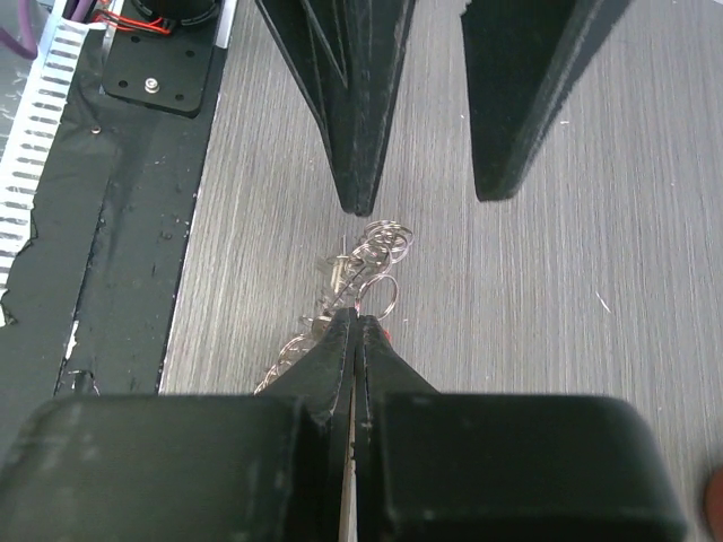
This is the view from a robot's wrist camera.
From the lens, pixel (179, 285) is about 0.314 m away.
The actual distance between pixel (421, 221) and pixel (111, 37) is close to 0.283 m.
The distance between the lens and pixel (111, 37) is 0.335 m.
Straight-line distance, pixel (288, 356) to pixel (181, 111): 0.204 m.
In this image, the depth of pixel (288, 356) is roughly 0.325 m.
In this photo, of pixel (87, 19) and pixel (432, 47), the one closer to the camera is pixel (87, 19).
